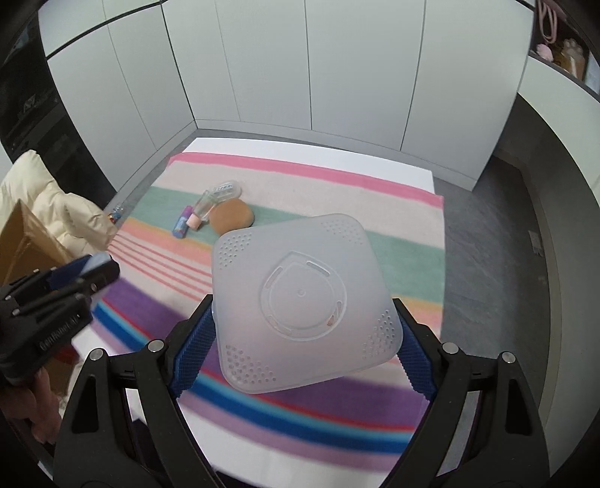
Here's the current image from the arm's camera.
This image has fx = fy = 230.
Which is the far one, the spot at pixel <222, 216> or the frosted square lid seen at <300, 300>?

the spot at pixel <222, 216>

Estimate how far from the lens the spot at pixel <468, 149> is.

790 mm

Guess how far the spot at pixel <288, 402> is from the lens.

199 mm

What's the distance from my viewpoint to the spot at pixel <240, 116>?

1215 mm

